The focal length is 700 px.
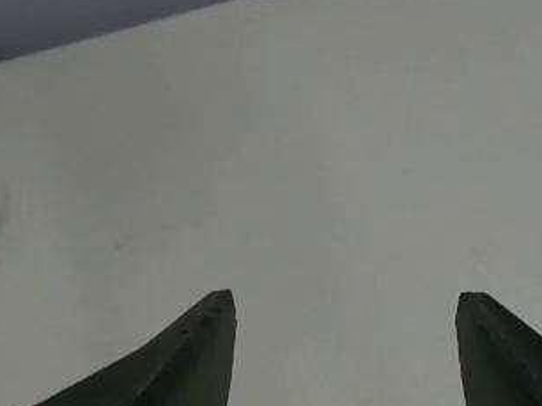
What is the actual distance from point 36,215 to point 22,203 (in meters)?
0.019

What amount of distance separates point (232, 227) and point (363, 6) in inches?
11.23

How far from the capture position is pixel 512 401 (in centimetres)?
9.7

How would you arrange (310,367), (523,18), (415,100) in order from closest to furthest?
(310,367) → (415,100) → (523,18)

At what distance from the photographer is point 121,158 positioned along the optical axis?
21.67 inches

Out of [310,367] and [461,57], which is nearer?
[310,367]

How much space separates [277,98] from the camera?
57.8 centimetres

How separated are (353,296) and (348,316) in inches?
0.57

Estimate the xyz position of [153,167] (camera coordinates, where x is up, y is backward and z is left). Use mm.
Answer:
(27, -540, 88)

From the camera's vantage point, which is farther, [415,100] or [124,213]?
[415,100]

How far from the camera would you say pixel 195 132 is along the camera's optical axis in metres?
0.562

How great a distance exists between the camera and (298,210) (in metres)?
0.493

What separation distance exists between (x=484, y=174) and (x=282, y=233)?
0.153m

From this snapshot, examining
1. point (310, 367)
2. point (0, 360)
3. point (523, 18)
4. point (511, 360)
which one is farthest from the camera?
point (523, 18)

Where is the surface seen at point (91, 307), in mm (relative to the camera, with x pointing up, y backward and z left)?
(-66, -459, 113)

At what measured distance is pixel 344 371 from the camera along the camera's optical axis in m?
0.404

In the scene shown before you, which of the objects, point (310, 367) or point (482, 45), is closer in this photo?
point (310, 367)

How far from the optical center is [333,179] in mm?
509

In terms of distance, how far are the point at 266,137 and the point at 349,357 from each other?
20.4cm

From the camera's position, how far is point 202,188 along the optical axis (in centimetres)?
51.8

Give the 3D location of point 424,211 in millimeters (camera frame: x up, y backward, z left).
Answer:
(-6, -478, -107)

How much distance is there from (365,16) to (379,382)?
371mm

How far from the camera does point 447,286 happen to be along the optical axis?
434 mm
